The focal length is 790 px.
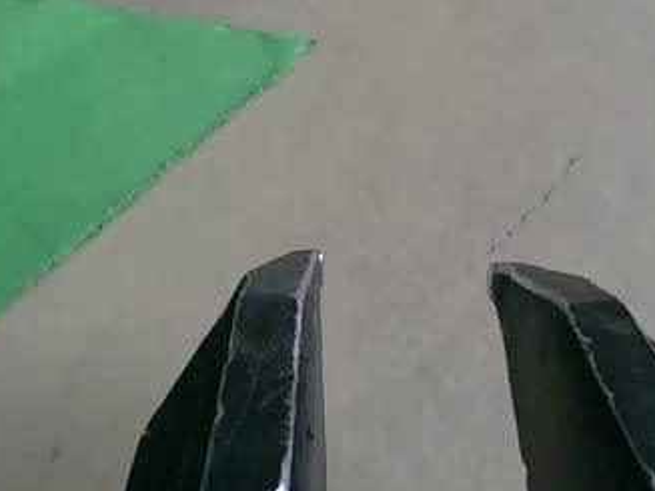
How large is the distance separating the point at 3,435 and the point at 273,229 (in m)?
0.054

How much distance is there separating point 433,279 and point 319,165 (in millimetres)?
31

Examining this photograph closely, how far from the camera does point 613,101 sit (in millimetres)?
152

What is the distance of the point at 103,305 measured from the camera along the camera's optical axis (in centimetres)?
13.4

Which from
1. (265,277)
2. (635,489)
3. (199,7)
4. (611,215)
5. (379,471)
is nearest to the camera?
(635,489)

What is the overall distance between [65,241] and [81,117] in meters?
0.027

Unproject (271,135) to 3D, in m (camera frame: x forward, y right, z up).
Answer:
(0.151, -0.011, 0.021)

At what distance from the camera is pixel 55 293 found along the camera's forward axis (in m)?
0.134

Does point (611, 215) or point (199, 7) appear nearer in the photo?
point (611, 215)

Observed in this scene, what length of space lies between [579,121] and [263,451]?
110 millimetres

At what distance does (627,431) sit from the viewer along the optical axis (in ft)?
0.210

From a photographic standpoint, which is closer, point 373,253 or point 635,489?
point 635,489

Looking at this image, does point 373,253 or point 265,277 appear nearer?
point 265,277

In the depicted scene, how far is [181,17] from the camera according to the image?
0.166 meters

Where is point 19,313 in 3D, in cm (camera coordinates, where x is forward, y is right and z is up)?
(13.2, -5.1, -1.1)

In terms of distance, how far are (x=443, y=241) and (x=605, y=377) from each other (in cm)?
7.1

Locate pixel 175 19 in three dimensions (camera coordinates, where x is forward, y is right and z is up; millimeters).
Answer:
(165, -32, 48)

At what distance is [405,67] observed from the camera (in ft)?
0.521

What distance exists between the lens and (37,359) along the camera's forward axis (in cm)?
12.9

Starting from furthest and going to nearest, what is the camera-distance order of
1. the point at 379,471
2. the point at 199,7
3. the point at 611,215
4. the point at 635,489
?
1. the point at 199,7
2. the point at 611,215
3. the point at 379,471
4. the point at 635,489

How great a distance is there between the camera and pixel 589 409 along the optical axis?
0.230 ft

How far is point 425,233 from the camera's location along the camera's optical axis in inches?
5.50
